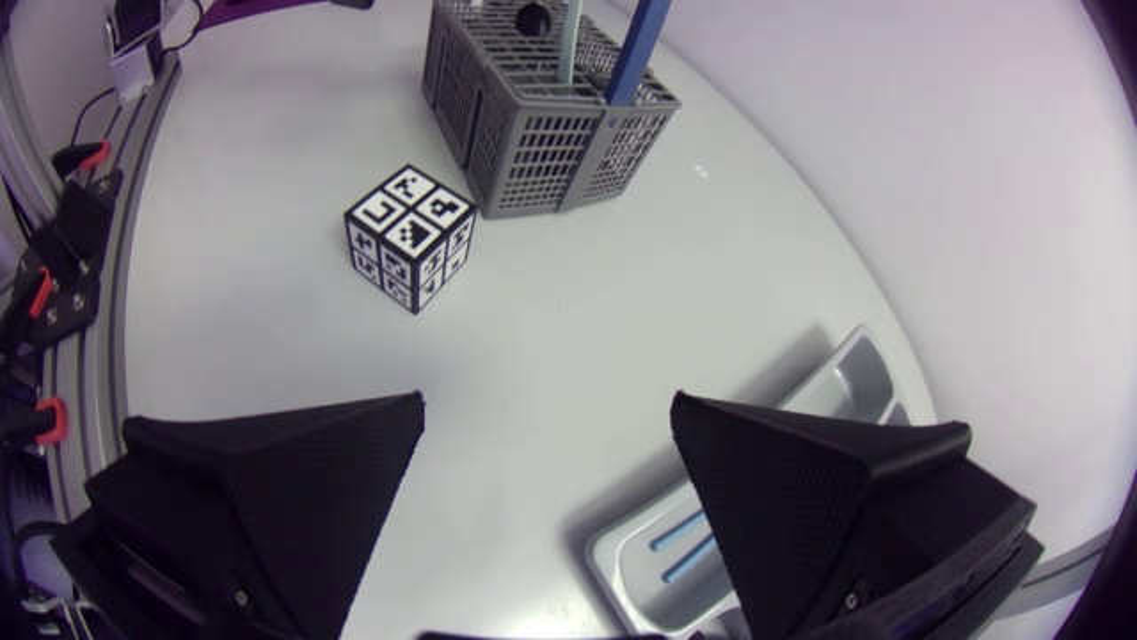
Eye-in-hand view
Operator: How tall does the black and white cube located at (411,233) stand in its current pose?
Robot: 60mm
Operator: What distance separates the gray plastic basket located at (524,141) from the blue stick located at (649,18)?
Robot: 116mm
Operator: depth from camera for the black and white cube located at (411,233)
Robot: 222mm
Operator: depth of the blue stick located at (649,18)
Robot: 197mm
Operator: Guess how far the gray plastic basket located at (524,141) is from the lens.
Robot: 255mm
